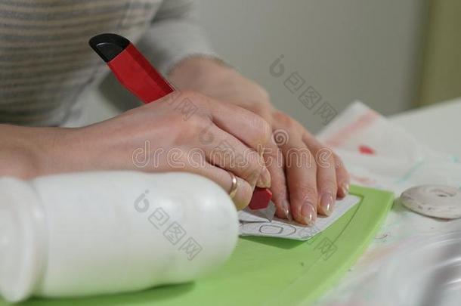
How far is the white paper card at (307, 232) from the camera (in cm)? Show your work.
Endpoints: (239, 219), (361, 200)
Real size ≈ 7.2 cm
Size in the image = √((361 − 239)² + (219 − 200)²) = 123 px
Focal length ≈ 1130 px
Depth = focal length × real size ÷ size in the image = 1130 × 7.2 ÷ 123 = 66.1 cm
